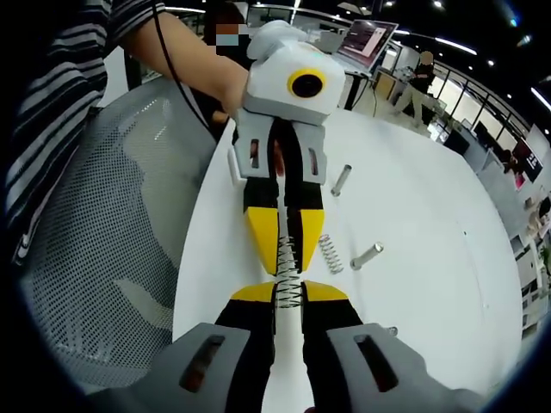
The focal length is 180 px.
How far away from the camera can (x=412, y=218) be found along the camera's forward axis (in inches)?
11.16

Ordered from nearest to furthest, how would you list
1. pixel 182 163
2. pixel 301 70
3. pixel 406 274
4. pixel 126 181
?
pixel 301 70, pixel 126 181, pixel 406 274, pixel 182 163

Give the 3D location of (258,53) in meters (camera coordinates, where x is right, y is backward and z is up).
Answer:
(-0.018, -0.104, 0.115)

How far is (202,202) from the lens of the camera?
0.24m

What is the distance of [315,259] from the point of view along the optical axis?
216 millimetres

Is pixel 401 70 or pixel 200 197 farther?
pixel 401 70

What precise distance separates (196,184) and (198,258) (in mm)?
137

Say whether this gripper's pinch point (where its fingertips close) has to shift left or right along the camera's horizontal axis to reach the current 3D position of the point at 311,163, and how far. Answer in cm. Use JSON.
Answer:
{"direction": "right", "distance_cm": 2.0}

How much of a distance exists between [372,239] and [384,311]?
10.9 cm

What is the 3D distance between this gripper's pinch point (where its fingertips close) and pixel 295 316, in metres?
0.07

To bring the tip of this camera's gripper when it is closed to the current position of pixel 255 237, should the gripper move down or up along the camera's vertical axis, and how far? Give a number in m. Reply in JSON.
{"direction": "up", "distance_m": 0.040}

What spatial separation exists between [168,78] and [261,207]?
10.45 inches

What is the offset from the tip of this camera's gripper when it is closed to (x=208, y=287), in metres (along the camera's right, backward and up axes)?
(-0.086, -0.050, -0.032)

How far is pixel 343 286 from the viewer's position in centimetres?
19.6

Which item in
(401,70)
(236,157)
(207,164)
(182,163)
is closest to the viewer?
(236,157)

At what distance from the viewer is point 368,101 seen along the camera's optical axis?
123.22 inches

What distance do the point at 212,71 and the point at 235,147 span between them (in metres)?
0.14

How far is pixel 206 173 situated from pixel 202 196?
51mm

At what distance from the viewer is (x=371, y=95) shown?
352.0cm

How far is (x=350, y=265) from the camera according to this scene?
0.21m

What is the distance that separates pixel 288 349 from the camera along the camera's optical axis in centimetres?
14.4

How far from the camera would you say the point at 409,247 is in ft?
0.79

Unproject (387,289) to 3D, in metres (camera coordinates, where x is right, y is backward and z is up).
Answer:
(0.141, -0.195, -0.115)

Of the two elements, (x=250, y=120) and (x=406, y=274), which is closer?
(x=250, y=120)

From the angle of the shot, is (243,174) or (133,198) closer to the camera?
(243,174)

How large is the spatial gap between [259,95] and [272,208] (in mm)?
85

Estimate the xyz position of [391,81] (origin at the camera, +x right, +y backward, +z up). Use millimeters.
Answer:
(2664, -3119, 3008)
